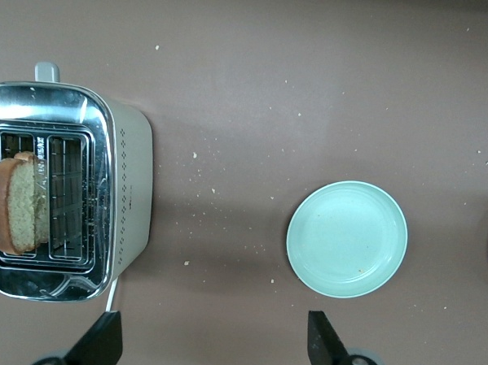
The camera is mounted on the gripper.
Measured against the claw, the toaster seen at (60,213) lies left.
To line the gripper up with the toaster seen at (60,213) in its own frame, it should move 19.4 centimeters to the left and 2.7 centimeters up.
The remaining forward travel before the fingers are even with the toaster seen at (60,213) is 20.4 centimeters.
